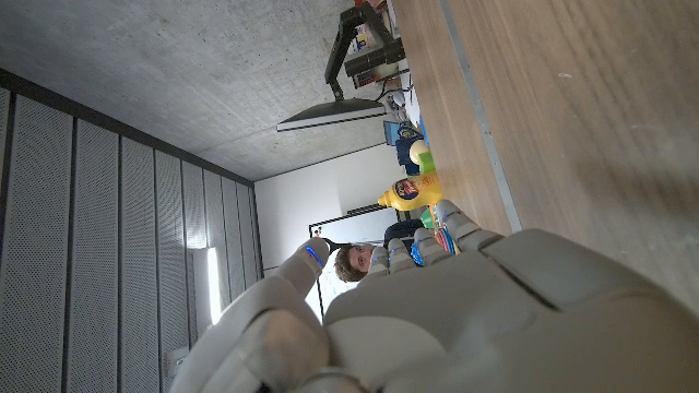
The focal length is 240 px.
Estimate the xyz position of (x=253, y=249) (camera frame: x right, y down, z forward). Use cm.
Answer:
(-94.4, 36.6, 236.1)

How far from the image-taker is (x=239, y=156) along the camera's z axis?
6.749ft

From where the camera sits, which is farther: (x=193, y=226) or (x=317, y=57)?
(x=193, y=226)

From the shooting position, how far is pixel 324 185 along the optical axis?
2430 millimetres

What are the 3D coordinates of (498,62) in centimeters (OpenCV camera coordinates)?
(10.7, -9.7, 17.5)

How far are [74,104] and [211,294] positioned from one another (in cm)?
118.2

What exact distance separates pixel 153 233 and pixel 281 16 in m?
1.335

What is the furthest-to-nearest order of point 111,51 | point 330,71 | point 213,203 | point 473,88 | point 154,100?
1. point 213,203
2. point 154,100
3. point 111,51
4. point 330,71
5. point 473,88

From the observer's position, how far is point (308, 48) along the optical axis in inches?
47.48

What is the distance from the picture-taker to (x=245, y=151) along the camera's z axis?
1.988 meters

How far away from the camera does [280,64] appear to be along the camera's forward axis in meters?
1.259

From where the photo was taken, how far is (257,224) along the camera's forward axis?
250.1 centimetres

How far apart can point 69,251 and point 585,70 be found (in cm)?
169.0

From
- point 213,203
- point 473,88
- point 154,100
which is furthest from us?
point 213,203

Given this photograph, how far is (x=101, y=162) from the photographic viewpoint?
1280mm

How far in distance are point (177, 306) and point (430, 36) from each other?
6.025ft

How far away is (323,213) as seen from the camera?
7.821ft

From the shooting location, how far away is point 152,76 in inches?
46.63

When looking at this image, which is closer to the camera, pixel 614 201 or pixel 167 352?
pixel 614 201

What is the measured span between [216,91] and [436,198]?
52.97 inches

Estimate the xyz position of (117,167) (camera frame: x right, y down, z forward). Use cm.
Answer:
(-130.3, -21.1, 135.2)

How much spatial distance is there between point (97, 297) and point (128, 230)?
0.337m

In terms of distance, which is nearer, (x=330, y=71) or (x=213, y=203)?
(x=330, y=71)
